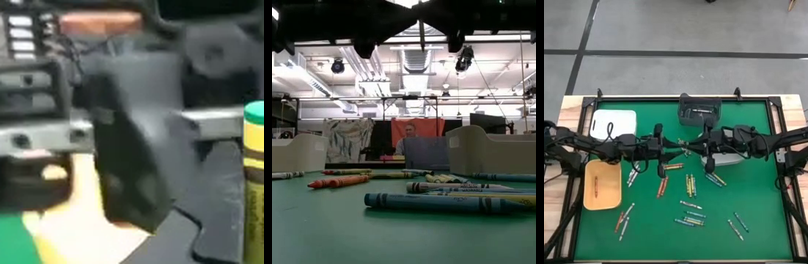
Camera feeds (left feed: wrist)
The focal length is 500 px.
[INFO] the spot at pixel 250,227 depth estimate (millimetres): 92
[INFO] distance camera to the spot at pixel 59,81 (millimetres): 193
[INFO] distance the spot at pixel 236,255 to the spot at pixel 157,5 (millimetres): 140
[INFO] viewer distance to the spot at pixel 236,255 (millimetres): 63
[INFO] camera range to the spot at pixel 257,112 (millimetres): 90
[INFO] the spot at pixel 157,5 z distance from camera (millimetres): 189
